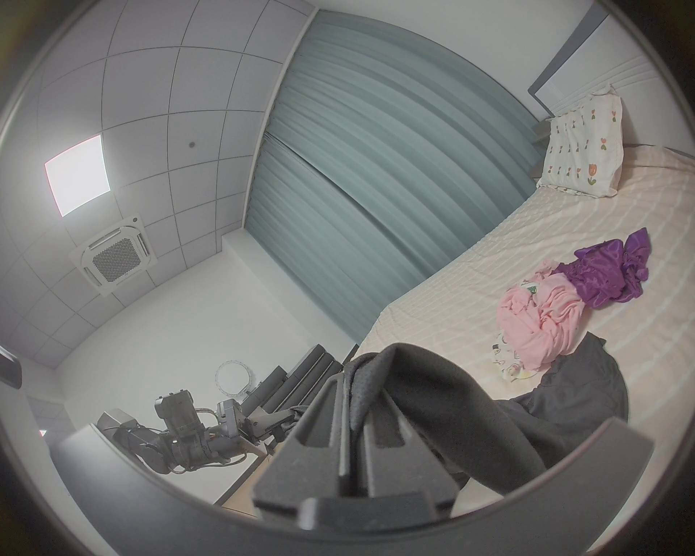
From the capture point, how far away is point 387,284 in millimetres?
2106

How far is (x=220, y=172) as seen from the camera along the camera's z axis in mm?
1903

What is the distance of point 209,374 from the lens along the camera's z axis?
6.694 ft

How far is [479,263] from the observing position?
0.882m

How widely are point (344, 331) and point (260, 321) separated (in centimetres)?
136.8

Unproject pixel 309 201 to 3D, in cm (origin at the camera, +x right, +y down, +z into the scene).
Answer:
(-44.1, -91.5, 209.0)

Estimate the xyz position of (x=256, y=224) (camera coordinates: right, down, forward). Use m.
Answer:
(-1.502, -0.905, 2.857)

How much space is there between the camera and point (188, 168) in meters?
1.481

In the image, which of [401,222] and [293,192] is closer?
[401,222]

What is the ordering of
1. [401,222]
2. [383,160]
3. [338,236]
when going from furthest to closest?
[338,236]
[401,222]
[383,160]

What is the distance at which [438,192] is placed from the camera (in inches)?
53.60

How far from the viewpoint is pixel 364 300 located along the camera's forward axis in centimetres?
242.6

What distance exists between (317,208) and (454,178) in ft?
4.749

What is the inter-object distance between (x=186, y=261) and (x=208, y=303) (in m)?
0.803

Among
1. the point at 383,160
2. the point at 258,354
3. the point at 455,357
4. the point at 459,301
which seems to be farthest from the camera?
the point at 258,354

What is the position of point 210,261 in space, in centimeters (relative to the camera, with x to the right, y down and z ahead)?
(-241.0, -30.8, 286.3)

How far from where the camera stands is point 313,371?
2.450 metres

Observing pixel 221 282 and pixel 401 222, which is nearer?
pixel 401 222

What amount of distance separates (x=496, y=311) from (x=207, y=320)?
3243 mm

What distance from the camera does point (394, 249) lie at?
1846 millimetres

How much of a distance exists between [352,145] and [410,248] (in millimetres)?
1118

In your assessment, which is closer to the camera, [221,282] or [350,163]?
[350,163]

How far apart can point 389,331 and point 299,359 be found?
2016 millimetres
